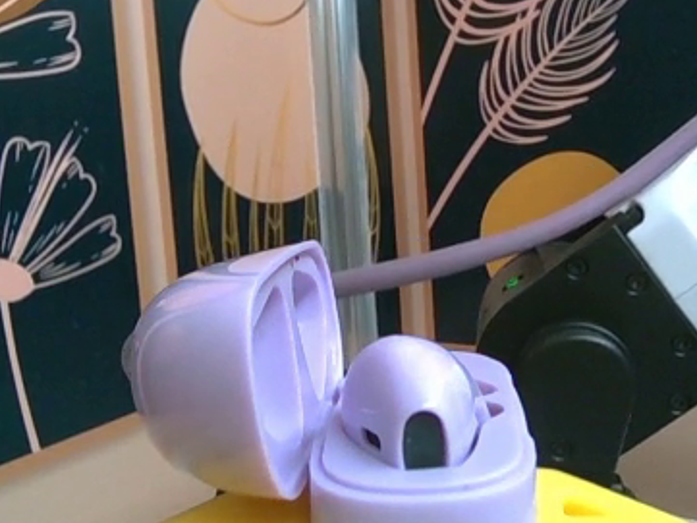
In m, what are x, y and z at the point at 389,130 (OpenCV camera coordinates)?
(0.046, -0.146, 0.844)

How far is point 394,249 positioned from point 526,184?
0.178m

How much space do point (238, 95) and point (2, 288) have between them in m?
0.295

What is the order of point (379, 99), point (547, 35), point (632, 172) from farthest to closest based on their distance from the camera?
point (379, 99) > point (547, 35) > point (632, 172)

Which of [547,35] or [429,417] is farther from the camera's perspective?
[547,35]

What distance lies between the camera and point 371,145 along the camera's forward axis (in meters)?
0.860

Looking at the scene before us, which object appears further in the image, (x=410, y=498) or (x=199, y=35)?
(x=199, y=35)

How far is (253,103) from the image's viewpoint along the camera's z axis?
2.568 ft

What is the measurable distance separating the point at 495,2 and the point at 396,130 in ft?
0.572

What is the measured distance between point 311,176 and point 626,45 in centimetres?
36.4

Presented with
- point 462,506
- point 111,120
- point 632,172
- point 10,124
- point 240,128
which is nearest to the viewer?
point 462,506

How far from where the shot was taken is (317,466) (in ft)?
0.225

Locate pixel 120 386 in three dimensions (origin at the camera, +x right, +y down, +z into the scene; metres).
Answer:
(-0.191, 0.105, 0.670)

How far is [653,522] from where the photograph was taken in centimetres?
7.4

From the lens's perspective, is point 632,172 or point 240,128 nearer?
point 632,172

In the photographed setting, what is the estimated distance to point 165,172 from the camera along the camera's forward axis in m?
0.698

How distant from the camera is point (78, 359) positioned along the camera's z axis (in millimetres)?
637

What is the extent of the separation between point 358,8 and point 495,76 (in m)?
0.186

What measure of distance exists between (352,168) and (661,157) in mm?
645

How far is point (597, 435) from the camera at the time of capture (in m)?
0.208

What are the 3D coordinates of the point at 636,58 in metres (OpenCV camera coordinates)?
(0.264, -0.186, 0.671)

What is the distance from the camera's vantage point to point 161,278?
2.293 feet

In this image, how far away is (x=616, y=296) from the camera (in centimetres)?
21.2
